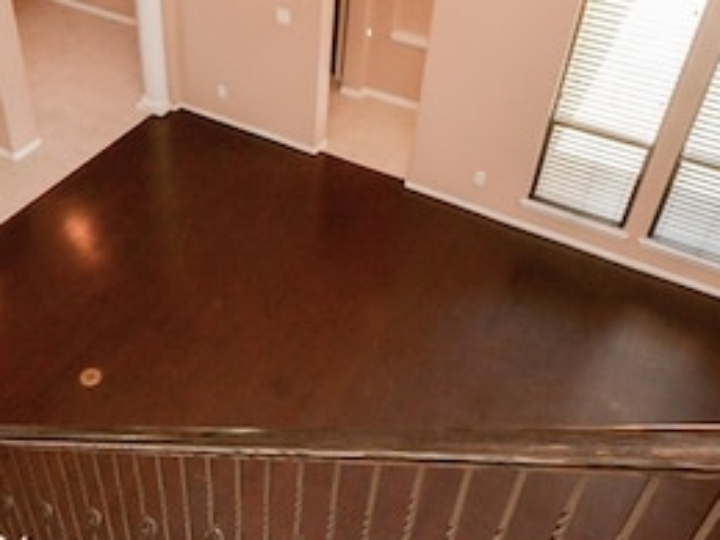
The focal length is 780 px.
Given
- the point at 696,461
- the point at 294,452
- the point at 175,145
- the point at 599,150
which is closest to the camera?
the point at 696,461

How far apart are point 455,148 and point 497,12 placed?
1.35m

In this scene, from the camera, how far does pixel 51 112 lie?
848 cm

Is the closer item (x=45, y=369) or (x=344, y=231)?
(x=45, y=369)

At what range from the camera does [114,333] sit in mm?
6037

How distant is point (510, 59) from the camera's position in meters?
6.48

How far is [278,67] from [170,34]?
4.50 feet

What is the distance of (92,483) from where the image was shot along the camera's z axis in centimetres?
530

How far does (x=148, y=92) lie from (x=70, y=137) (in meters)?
1.04

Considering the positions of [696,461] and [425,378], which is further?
[425,378]

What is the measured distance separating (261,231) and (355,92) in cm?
286

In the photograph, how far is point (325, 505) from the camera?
16.3ft

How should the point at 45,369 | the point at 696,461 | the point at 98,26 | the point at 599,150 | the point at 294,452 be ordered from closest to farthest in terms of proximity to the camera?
the point at 696,461 < the point at 294,452 < the point at 45,369 < the point at 599,150 < the point at 98,26

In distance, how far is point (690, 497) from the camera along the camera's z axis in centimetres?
546

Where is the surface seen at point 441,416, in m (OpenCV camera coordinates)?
(0.53, 1.00, 5.76)

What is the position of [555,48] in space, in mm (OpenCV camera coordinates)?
(1489, -1759, 6255)

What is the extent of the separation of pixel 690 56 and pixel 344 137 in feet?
11.9

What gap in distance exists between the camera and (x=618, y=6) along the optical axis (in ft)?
19.5

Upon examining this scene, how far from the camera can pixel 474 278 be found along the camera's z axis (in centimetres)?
686

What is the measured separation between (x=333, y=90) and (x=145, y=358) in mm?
4631

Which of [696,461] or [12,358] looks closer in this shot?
[696,461]

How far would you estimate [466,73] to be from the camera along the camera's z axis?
6747 mm

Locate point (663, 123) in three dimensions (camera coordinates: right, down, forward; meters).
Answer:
(2.27, -1.16, 6.31)
